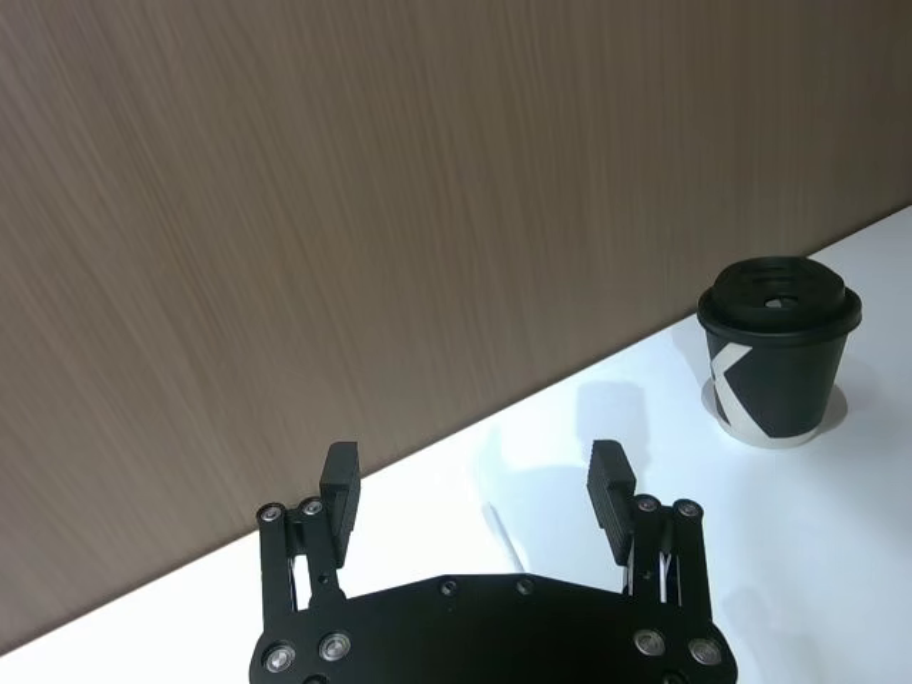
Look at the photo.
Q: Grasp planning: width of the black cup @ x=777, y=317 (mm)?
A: 87 mm
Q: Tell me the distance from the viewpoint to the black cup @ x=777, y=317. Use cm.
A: 32.2 cm
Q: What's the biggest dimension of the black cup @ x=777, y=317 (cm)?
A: 12.3 cm
